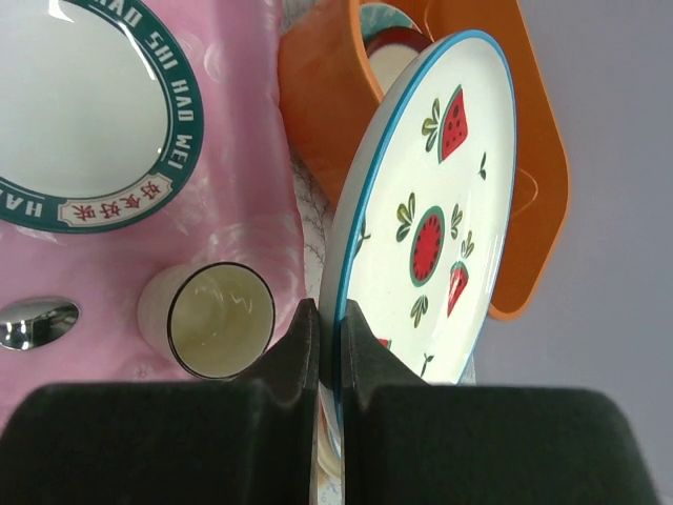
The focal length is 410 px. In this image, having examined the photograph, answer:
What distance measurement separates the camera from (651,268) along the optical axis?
1.685ft

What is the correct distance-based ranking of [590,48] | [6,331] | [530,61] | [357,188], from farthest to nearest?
1. [590,48]
2. [530,61]
3. [6,331]
4. [357,188]

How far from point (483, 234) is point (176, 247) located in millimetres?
258

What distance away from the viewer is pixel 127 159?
13.23 inches

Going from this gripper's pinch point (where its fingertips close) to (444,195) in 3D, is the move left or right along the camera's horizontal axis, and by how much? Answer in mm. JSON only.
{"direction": "right", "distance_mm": 57}

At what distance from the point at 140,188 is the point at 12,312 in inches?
5.01

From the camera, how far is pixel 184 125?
1.176 ft

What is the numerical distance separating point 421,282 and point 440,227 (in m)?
0.031

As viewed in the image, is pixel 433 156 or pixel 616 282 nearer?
pixel 433 156

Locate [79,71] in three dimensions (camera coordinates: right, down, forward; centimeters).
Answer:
(-19.8, -14.3, 31.4)

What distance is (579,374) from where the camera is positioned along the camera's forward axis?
600 mm

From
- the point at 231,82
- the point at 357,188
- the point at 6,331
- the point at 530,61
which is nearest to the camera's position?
the point at 357,188

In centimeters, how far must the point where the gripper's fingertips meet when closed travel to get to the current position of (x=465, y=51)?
12.0

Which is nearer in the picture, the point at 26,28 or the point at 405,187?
the point at 405,187

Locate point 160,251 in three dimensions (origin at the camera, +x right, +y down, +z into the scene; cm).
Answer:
(-15.4, -0.5, 35.8)

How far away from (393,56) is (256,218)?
0.837ft

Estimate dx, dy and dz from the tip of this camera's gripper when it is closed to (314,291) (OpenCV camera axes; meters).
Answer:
(-0.024, 0.021, 0.327)

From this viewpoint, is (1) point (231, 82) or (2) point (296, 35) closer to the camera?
(2) point (296, 35)

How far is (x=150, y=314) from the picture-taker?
1.026 feet

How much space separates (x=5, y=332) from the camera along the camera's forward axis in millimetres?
285

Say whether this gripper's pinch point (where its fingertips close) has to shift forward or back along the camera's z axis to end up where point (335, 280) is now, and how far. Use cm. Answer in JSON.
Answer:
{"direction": "back", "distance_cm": 2.9}

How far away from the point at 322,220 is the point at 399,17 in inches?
10.00

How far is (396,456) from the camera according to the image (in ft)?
0.106

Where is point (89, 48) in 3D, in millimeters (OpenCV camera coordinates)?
(-192, -162, 318)

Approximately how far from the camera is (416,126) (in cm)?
16.7

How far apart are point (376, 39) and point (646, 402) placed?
57.6 centimetres

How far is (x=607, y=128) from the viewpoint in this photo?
0.522 metres
